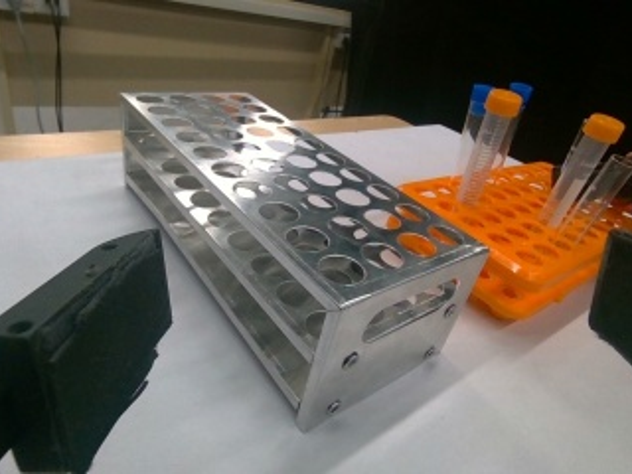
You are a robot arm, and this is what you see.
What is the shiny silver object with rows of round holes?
A metal test tube rack
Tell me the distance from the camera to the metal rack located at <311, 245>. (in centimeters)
18 centimeters
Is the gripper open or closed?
Open
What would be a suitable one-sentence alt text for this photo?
An empty metal test tube rack stands between dark gripper fingers, with an orange rack holding a few tubes beside it.
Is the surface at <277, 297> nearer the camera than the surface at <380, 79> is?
Yes
